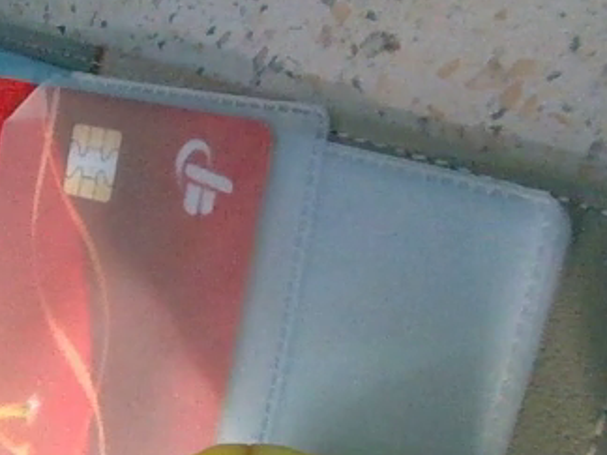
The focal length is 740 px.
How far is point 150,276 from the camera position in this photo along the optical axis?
0.342 feet

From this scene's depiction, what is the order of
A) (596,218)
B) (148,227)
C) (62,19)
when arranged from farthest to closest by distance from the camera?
(62,19), (148,227), (596,218)

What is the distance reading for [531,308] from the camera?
0.272 ft

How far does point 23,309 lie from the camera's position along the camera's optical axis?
0.366ft

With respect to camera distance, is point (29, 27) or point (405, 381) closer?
point (405, 381)

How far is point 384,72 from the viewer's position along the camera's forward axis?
0.100 m

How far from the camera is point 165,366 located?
0.103m

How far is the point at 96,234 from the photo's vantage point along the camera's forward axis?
0.353 ft

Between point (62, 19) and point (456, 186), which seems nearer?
point (456, 186)

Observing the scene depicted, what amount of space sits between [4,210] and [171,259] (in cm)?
3.1

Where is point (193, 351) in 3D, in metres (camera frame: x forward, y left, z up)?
(0.101, 0.015, -0.017)

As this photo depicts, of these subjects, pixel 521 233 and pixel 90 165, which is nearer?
pixel 521 233

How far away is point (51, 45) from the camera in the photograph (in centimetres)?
14.6

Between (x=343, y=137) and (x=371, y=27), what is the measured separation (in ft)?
0.052

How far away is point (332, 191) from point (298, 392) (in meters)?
0.026

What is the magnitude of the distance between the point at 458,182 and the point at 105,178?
0.169 feet

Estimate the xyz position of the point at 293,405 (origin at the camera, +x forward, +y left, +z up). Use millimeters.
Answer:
(95, 1, -23)

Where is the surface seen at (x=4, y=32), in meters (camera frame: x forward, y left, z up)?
(0.156, 0.066, 0.043)

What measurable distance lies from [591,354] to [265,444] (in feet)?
0.129

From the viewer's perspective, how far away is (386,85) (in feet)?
0.327

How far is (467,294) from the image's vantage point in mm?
86

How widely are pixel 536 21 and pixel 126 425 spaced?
0.077 meters

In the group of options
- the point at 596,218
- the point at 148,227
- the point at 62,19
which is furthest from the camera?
the point at 62,19
